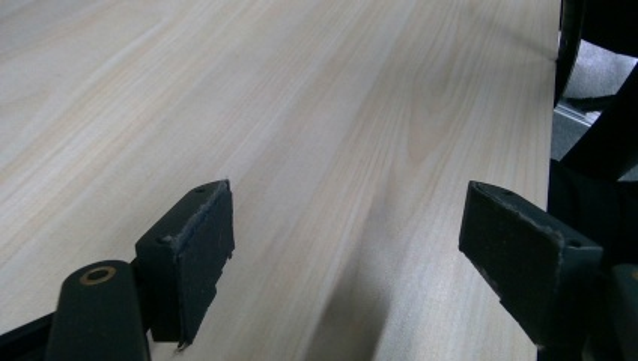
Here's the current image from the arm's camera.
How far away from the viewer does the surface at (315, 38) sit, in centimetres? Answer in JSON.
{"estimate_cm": 19.7}
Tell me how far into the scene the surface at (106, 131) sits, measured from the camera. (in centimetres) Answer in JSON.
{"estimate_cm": 14.4}
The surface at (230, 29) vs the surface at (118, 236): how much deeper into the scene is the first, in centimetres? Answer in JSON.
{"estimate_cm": 6.7}
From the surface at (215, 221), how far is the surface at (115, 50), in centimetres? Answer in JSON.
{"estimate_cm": 14.0}
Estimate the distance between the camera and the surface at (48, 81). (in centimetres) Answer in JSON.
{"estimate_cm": 15.2}
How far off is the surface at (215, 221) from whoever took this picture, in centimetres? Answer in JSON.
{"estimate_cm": 8.4}
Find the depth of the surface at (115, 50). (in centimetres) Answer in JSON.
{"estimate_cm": 16.8}
